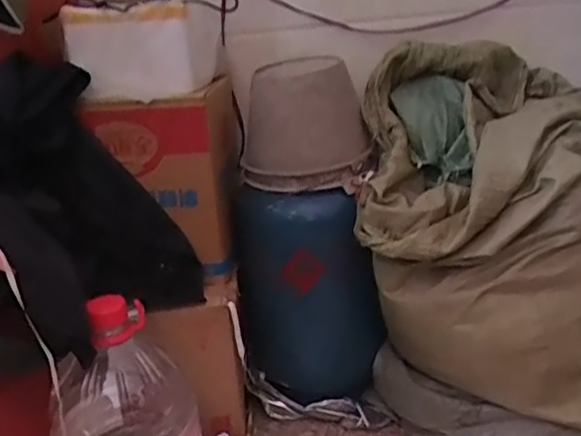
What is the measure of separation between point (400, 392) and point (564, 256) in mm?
396

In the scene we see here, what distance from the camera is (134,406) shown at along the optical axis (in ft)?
2.951

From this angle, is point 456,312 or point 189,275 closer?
point 456,312

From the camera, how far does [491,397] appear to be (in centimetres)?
100.1

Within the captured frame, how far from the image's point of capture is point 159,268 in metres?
1.070

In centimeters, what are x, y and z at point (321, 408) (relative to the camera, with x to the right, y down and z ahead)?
(6.4, 39.6, 121.7)

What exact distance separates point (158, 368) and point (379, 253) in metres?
0.395

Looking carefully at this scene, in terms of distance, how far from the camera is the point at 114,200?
1.028m

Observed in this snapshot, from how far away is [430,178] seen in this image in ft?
3.294

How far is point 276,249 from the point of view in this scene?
1.131 m

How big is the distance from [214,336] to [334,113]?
456 mm

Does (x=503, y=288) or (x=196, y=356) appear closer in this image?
(x=503, y=288)

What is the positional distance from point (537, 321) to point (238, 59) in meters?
0.755

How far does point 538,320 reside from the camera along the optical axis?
97.8cm

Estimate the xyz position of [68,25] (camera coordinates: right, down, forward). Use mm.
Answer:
(-358, -310, 945)

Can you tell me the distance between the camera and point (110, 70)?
94.4 cm

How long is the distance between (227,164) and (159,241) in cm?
18.7

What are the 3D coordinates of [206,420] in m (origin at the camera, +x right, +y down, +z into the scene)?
(-0.160, 0.387, 1.125)

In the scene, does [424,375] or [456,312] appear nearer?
[456,312]

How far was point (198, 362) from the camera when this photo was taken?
1089mm

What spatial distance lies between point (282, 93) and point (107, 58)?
29.6 centimetres
